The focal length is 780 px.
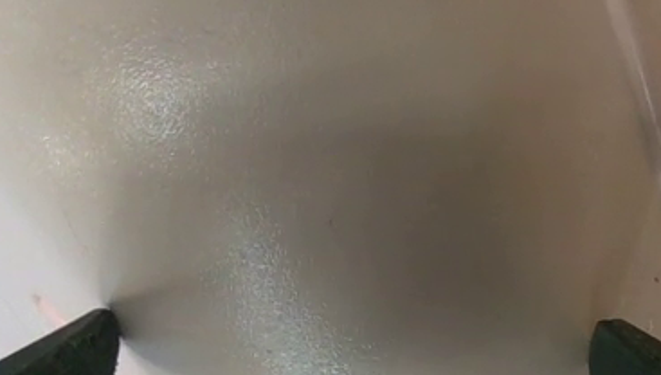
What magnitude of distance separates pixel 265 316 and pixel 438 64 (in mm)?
57

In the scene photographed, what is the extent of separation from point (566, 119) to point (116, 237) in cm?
9.0

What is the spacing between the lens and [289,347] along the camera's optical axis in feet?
0.487

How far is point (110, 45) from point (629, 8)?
99 millimetres

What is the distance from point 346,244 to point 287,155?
19 millimetres

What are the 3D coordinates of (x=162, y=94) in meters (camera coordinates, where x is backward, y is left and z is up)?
(-0.144, 0.030, 0.017)

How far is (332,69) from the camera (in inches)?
5.42

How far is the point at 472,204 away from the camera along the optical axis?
0.465ft

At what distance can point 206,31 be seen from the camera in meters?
0.140

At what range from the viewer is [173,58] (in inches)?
5.60

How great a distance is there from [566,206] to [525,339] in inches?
1.05

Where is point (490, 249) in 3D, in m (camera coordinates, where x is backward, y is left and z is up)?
(-0.143, -0.030, -0.012)

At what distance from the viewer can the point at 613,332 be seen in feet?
0.421

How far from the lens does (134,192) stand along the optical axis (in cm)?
14.9

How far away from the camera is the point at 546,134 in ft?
0.473

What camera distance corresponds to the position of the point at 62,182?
0.512 feet

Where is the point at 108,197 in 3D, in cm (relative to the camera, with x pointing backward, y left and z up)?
(-15.2, 4.2, -0.2)

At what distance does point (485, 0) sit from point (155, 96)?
0.062 m
